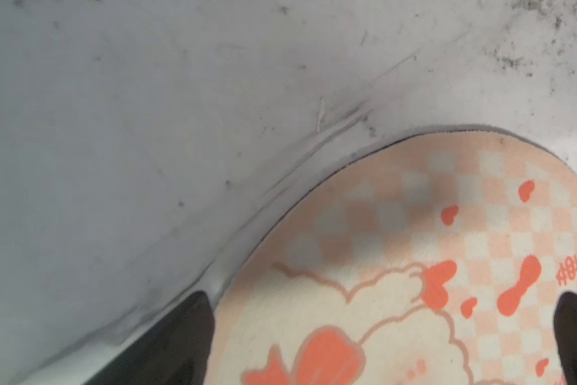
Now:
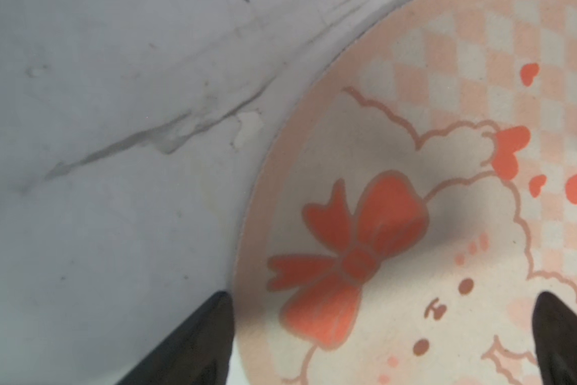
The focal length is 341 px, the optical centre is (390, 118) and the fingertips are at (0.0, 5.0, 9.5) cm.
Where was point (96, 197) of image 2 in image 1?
out of view
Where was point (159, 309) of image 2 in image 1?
out of view
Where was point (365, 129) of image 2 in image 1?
[296, 297]
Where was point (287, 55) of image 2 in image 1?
[222, 242]
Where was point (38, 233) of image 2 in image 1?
out of view
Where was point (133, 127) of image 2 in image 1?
[83, 330]
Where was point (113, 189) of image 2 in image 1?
out of view
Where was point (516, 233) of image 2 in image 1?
[453, 352]
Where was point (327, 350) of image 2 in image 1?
out of view
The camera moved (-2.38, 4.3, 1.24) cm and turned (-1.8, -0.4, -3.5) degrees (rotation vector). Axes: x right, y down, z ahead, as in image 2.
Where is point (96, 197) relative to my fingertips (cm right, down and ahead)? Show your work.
In image 1: out of view, so can't triangulate
Depth ≈ 8.1 cm
Right of the camera ≈ -7.0 cm
Down from the camera ≈ 1.7 cm
From the fingertips = (right, down, depth) − fingertips = (-7.0, 1.7, 8.1) − (0.0, 5.0, 9.5) = (-7.0, -3.3, -1.4) cm
Between the fingers? no
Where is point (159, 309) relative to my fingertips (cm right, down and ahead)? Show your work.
In image 1: out of view, so can't triangulate
Depth ≈ 8.9 cm
Right of the camera ≈ -6.1 cm
Down from the camera ≈ 4.7 cm
From the fingertips = (right, down, depth) − fingertips = (-6.1, 4.7, 8.9) − (0.0, 5.0, 9.5) = (-6.1, -0.3, -0.6) cm
Between the fingers? no
